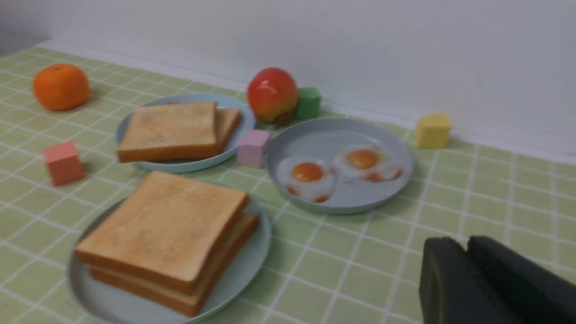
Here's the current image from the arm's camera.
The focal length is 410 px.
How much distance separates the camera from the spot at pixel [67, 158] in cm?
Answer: 48.4
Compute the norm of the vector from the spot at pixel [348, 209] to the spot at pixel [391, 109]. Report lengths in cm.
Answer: 24.6
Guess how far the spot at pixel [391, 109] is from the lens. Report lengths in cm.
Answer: 63.2
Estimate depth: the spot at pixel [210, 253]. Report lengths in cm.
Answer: 36.6
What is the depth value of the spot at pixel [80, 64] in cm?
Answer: 78.1
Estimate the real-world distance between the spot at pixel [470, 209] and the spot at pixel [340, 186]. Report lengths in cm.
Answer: 15.1
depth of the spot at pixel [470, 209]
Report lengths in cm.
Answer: 47.1
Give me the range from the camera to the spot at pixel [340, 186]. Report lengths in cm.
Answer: 49.6
